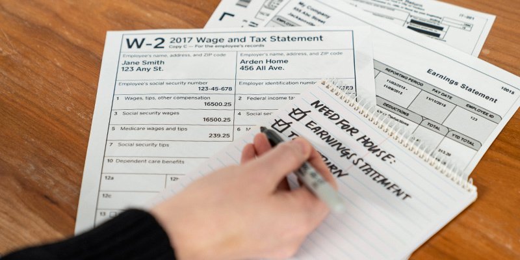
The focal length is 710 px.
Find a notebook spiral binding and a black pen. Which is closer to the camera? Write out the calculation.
Notebook spiral binding: pixel (400, 136), depth ≈ 58.4 cm
Black pen: pixel (311, 178), depth ≈ 51.4 cm
Depths: 51.4 < 58.4
Closer to the camera: black pen
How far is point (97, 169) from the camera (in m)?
0.597
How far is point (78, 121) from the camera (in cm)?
63.1
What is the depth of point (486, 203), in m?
0.577
